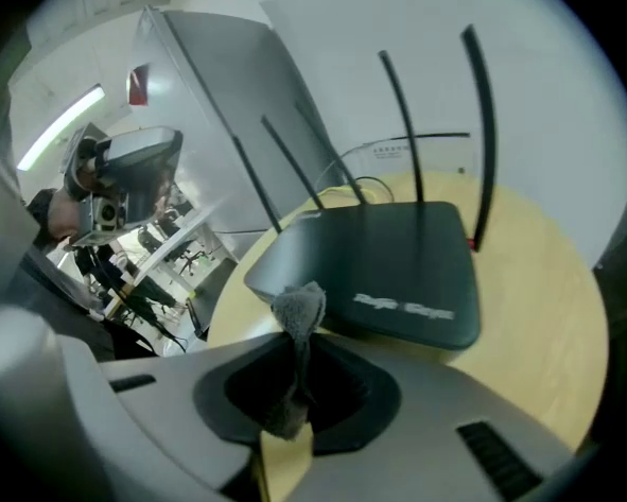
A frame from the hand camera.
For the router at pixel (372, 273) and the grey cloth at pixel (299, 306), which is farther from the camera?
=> router
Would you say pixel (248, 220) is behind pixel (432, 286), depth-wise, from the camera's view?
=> yep
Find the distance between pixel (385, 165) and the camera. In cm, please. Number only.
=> 43.6
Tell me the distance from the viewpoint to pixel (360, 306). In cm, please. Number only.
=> 12.5
